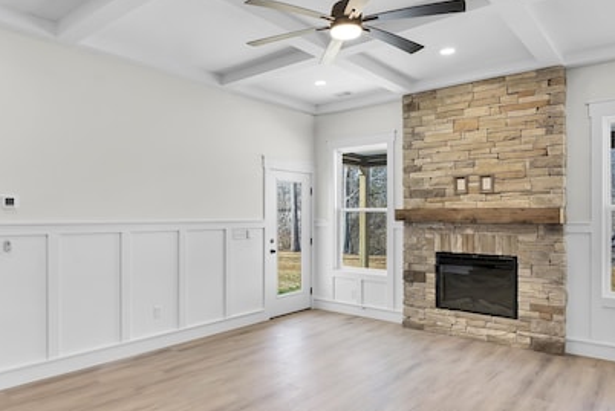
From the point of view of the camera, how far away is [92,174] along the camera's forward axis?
13.5 ft

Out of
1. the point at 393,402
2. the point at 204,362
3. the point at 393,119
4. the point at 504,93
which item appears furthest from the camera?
the point at 393,119

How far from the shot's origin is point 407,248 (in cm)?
567

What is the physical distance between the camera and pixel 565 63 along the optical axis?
4.58 m

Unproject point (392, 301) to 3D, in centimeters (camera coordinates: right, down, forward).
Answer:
(110, 126, 586)

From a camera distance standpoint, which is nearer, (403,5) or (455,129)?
(403,5)

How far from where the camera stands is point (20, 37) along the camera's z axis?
145 inches

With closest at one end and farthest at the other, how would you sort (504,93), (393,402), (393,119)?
(393,402) → (504,93) → (393,119)

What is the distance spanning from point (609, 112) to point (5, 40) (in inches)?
217

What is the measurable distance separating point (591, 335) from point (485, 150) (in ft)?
7.03

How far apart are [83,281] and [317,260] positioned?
11.2 ft

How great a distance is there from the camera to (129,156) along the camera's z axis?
4409mm

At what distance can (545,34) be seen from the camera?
3875 millimetres

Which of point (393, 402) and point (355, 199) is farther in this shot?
point (355, 199)

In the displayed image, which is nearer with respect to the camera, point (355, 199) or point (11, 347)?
point (11, 347)

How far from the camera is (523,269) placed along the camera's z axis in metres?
4.85

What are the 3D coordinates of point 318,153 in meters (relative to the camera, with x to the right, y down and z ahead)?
(0.16, -0.77, 6.66)

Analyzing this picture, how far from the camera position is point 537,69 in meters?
4.74

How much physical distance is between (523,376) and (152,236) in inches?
148

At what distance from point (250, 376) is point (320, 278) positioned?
286cm

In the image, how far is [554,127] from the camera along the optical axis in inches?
184

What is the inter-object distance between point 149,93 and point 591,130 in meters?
4.49

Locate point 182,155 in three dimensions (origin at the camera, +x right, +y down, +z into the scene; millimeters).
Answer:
(-1398, -560, 4915)
